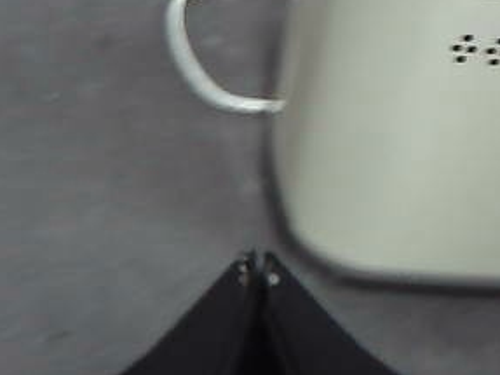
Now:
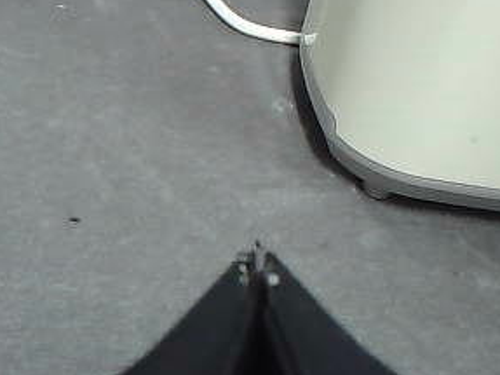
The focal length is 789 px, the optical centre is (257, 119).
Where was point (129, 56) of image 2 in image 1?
[114, 146]
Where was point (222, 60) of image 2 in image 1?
[201, 140]
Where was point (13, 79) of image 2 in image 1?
[7, 186]
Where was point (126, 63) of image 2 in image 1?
[111, 155]
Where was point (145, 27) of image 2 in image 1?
[129, 110]
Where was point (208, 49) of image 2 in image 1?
[188, 129]
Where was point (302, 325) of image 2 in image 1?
on the gripper
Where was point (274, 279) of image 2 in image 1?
on the gripper
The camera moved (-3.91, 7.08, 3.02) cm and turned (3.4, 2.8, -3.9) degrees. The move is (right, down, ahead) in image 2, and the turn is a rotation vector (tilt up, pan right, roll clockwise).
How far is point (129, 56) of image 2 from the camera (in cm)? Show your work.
Same point in image 1: (114, 146)
Lens distortion: small
With the camera's turn undone = (114, 146) rotated by (-3.4, -2.8, 3.9) degrees = (70, 182)
Disparity in y = 182 - 56 = 126 px
Pixels from centre = 182 - 119 = 63 px
Depth = (focal length * move down - pixels from centre * move ahead) / disparity = (789 * 7.08 - 63 * 3.02) / 126 = (5586.12 - 190.26) / 126 = 5395.86 / 126 = 42.8 cm
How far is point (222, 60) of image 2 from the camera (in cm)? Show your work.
Same point in image 1: (201, 140)
Lens distortion: small
With the camera's turn undone = (201, 140) rotated by (-3.4, -2.8, 3.9) degrees = (159, 182)
Disparity in y = 182 - 60 = 122 px
Pixels from centre = 182 - 119 = 63 px
Depth = (focal length * move down - pixels from centre * move ahead) / disparity = (789 * 7.08 - 63 * 3.02) / 122 = (5586.12 - 190.26) / 122 = 5395.86 / 122 = 44.2 cm
